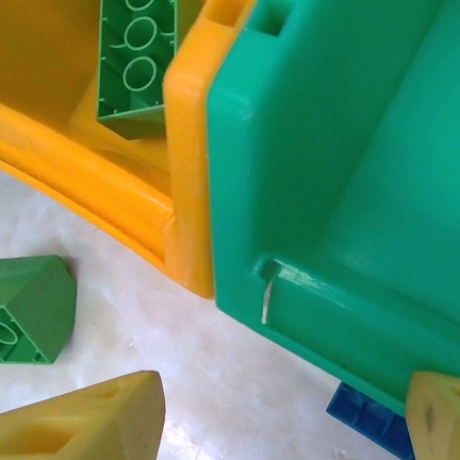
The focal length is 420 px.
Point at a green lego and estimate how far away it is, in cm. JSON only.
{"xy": [14, 310], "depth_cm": 14.5}
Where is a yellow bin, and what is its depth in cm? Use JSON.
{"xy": [21, 32], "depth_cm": 15.2}
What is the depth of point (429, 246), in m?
0.120
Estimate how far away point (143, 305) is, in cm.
16.2
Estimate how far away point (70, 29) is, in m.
0.164
